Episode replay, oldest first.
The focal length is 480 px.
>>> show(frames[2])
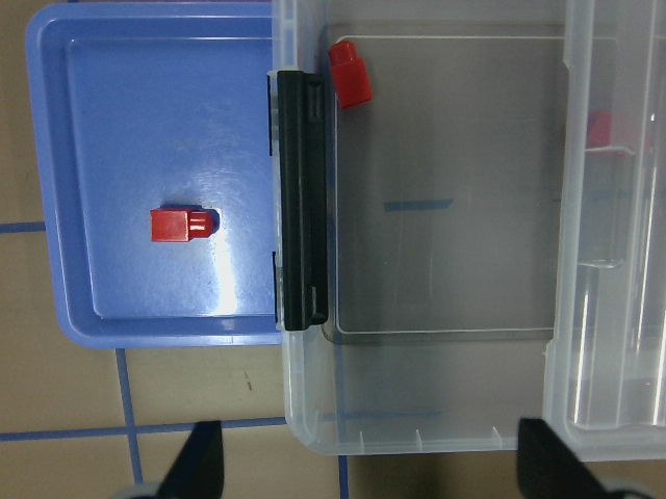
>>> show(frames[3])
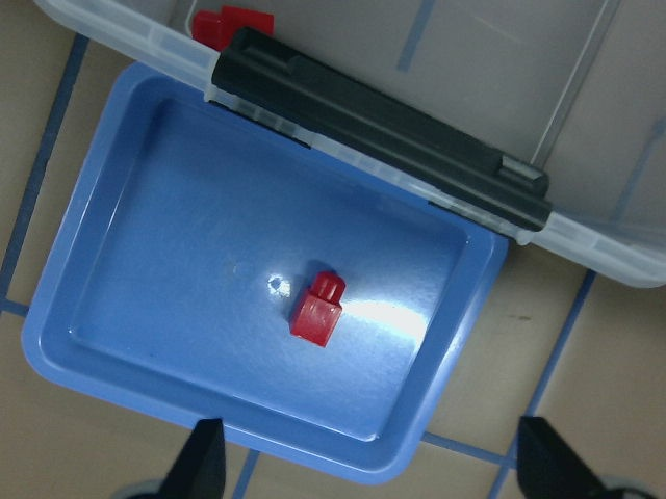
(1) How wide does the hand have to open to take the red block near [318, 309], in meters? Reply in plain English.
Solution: Somewhere near 0.036m.
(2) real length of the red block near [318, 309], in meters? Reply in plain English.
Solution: I'd say 0.061m.
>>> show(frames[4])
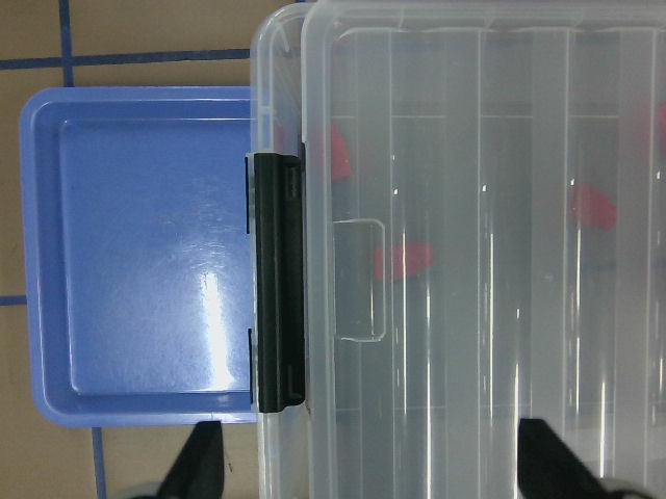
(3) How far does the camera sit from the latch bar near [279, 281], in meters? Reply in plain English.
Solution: About 0.331m from the camera.
